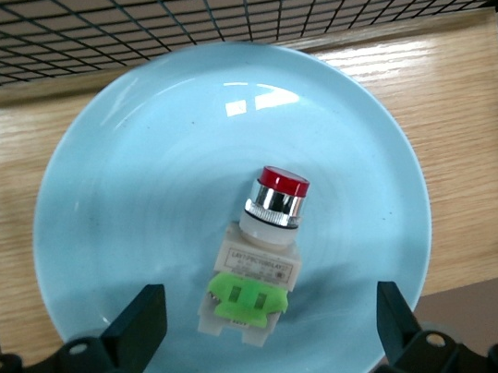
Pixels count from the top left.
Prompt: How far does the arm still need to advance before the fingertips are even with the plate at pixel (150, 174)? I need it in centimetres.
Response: 1.7 centimetres

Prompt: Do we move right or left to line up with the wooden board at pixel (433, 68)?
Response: right

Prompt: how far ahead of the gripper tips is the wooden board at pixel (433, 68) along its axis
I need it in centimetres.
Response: 3.7 centimetres

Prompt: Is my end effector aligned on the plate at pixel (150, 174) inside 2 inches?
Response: no

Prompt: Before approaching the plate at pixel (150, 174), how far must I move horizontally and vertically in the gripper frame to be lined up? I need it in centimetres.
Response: 6.2 centimetres to the left / 5.1 centimetres up

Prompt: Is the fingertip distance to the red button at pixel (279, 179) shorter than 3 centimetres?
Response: no

